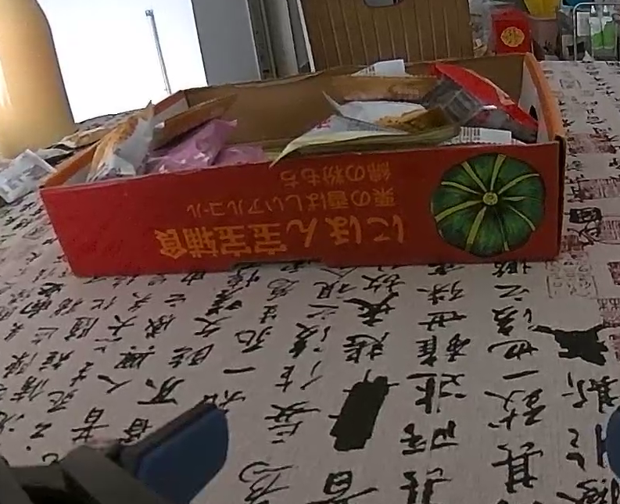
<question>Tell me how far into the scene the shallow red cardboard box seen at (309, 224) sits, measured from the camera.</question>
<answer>320 mm</answer>
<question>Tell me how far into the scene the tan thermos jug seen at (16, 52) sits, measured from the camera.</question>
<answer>724 mm</answer>
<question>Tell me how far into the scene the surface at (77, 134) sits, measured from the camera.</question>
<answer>776 mm</answer>
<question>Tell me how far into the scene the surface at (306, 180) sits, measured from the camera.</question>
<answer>305 mm</answer>
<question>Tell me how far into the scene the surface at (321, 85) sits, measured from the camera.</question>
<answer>507 mm</answer>
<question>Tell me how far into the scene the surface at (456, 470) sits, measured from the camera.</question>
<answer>193 mm</answer>
